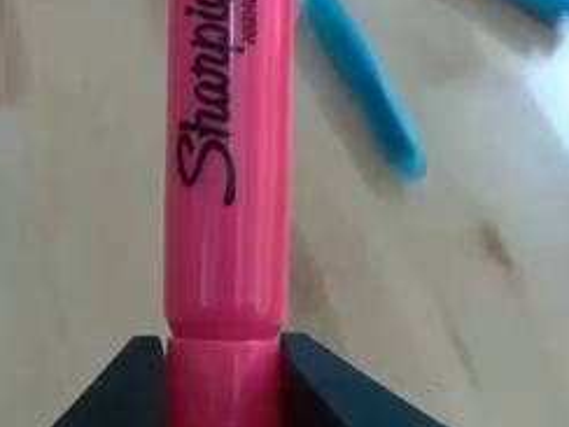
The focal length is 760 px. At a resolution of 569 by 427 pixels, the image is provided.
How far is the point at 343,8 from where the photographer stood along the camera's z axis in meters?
0.289

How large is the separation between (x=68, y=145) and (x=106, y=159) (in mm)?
13

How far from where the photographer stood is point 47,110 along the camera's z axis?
24.1 cm

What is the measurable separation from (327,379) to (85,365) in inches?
4.87

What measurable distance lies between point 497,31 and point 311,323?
157mm

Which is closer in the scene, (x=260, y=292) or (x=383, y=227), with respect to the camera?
(x=260, y=292)

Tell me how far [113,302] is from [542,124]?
171 millimetres

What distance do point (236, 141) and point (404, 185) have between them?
0.534 feet

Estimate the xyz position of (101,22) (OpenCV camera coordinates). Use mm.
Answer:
(-66, -69, 268)

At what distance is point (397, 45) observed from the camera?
0.977 ft

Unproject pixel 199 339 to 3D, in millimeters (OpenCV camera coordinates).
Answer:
(-12, 17, 103)

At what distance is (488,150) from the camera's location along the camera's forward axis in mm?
279

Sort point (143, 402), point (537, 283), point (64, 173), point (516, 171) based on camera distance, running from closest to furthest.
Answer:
point (143, 402) → point (64, 173) → point (537, 283) → point (516, 171)

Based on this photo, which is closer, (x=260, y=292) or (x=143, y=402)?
(x=143, y=402)

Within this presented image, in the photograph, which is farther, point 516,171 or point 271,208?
point 516,171

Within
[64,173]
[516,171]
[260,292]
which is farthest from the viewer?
[516,171]

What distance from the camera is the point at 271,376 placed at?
10.5cm

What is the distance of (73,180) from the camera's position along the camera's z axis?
0.229m

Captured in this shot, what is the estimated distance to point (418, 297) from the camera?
238 millimetres

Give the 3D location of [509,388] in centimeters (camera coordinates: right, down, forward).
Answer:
(6.3, 5.0, 22.9)

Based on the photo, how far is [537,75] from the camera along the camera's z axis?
0.307 meters

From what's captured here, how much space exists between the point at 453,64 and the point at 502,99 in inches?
0.87

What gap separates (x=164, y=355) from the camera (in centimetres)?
9.6
